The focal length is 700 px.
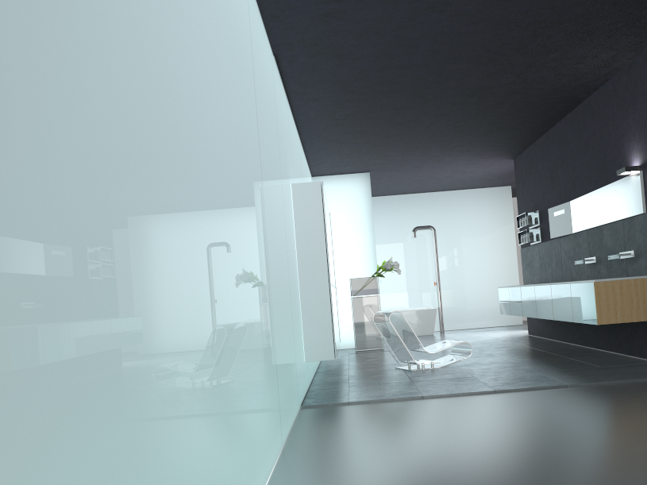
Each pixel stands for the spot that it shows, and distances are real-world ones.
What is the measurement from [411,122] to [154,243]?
9.34 metres

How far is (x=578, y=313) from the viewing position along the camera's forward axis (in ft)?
30.3

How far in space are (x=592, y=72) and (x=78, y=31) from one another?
28.5 feet

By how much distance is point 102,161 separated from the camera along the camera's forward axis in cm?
185

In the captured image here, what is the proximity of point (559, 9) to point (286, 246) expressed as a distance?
3.60 m

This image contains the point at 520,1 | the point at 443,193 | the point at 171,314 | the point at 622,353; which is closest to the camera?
the point at 171,314

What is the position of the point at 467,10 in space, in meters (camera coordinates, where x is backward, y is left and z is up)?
(-6.92, -1.40, 2.24)

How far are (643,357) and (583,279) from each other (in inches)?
90.8

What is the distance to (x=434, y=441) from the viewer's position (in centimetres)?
518

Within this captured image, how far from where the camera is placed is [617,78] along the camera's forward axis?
936 cm

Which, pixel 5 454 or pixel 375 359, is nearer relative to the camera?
pixel 5 454

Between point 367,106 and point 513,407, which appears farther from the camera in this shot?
point 367,106

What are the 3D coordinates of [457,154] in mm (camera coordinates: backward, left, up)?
(-14109, -2683, 1756)

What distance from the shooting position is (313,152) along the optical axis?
12.9 meters

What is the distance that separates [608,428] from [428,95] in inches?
228

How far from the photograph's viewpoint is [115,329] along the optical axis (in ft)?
5.98

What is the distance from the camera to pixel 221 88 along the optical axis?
3950 millimetres

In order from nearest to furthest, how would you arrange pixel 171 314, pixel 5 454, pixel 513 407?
pixel 5 454
pixel 171 314
pixel 513 407

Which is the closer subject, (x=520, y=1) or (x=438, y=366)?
(x=520, y=1)

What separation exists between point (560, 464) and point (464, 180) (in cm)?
1380

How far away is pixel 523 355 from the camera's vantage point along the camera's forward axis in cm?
1076

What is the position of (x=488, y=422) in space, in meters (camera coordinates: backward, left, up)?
(-5.73, -1.37, -1.50)

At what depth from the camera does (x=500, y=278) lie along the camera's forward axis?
18818 millimetres
